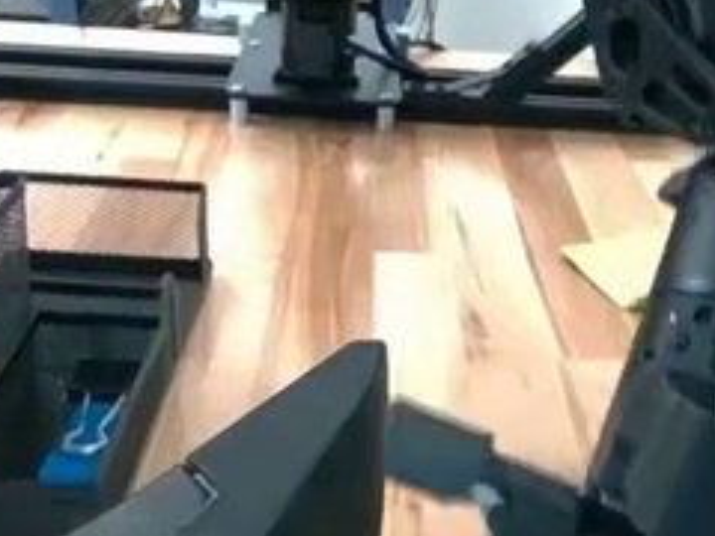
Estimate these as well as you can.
Q1. How far away does the point at 251,171 sit from the point where this was shot?
A1. Roughly 26.1 inches from the viewpoint.

Q2. How far does the point at 612,150 lie from the point of view of this shot?
A2. I'd say 28.4 inches.

Q3. What is the distance between the camera and the point at 484,489?
A3. About 10.4 inches.

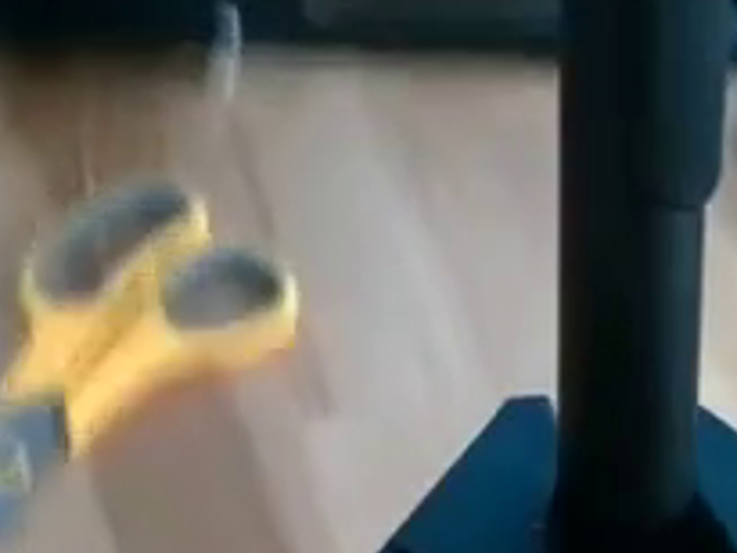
Q4. How far away does the point at 188,19 sit from the point where this was shot?
A4. Roughly 17.0 inches from the viewpoint.

Q5. How far does the point at 235,181 lie from the point of view of this shot?
A5. I'd say 15.9 inches.

Q6. What is the distance between the camera and the point at 231,213?
A6. About 15.5 inches.

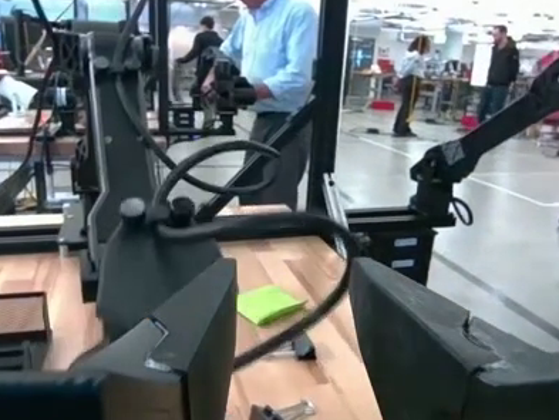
Q7. How far away does the point at 488,316 sit from the point where this was shot?
A7. Roughly 92.7 inches from the viewpoint.

Q8. How far does the point at 22,81 lie from the point of view of this shot?
A8. I'd say 93.6 inches.

Q9. What is the distance between the camera and the point at 370,228?
A9. About 34.0 inches.

